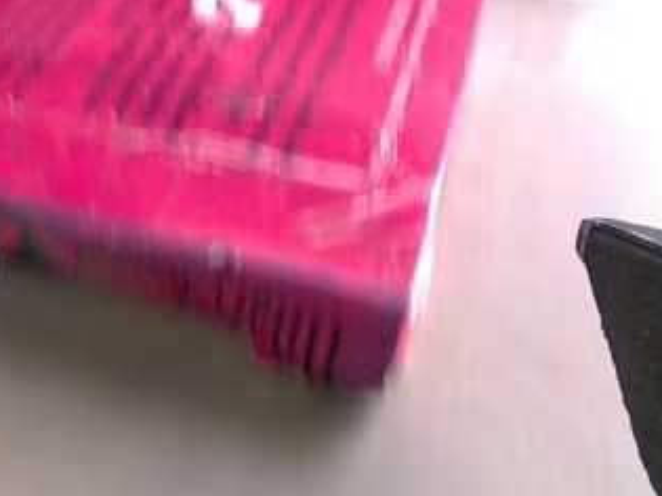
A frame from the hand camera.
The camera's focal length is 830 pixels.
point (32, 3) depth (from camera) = 189 mm.
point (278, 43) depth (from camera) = 182 mm.
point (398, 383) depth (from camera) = 154 mm.
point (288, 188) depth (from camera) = 152 mm.
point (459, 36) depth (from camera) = 189 mm.
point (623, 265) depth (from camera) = 99 mm.
